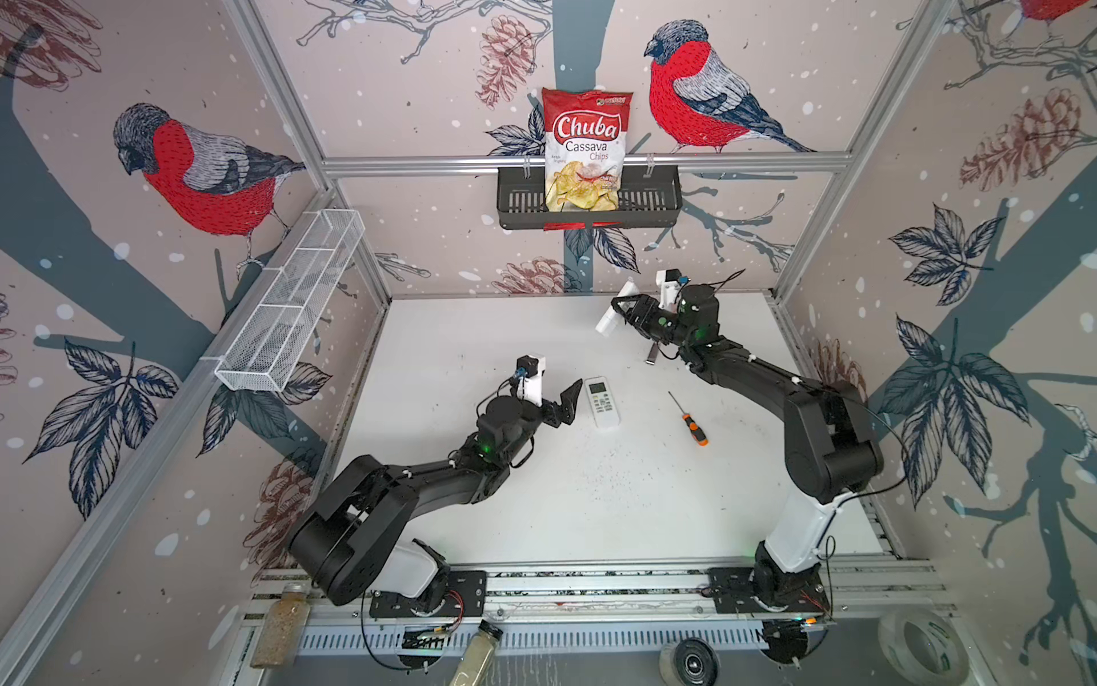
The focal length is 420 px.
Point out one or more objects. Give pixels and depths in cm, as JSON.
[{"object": "orange black screwdriver", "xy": [697, 435], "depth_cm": 92.3}, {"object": "black wire basket shelf", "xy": [651, 197], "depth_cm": 96.5}, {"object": "white mesh wire tray", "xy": [263, 358], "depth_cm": 70.9}, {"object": "red cassava chips bag", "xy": [585, 132], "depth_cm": 84.3}]
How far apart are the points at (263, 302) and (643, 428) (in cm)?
79.9
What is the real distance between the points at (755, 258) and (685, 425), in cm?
55.9
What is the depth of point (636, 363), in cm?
108.3
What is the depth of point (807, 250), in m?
1.138
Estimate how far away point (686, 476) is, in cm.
89.0
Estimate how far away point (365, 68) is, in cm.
82.1
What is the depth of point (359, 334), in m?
1.175
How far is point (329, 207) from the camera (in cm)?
95.2
